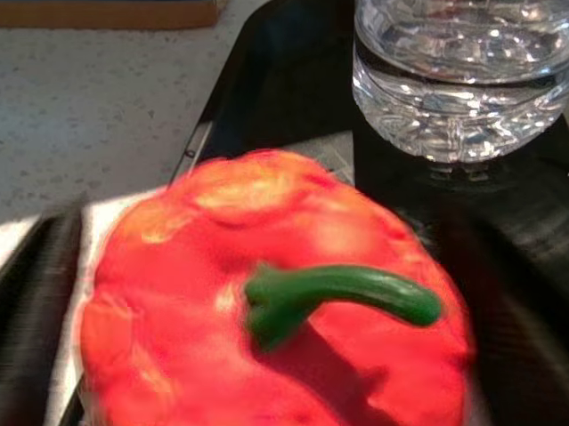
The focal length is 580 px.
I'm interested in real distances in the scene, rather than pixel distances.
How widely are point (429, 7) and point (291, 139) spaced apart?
0.07m

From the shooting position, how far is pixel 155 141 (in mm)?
216

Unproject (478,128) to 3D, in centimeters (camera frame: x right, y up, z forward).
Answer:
(5.8, 2.6, 18.6)

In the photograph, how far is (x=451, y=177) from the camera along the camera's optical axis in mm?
195

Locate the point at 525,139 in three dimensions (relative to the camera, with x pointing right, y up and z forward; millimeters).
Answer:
(76, 24, 196)

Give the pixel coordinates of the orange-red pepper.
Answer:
(265,344)

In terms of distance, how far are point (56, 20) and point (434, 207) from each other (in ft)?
0.62

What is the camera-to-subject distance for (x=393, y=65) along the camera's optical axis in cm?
17.8

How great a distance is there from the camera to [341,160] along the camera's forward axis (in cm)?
20.5

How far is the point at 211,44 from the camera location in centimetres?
25.0

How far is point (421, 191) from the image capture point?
0.19 m

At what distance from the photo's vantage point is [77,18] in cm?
25.8

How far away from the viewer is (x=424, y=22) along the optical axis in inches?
6.42
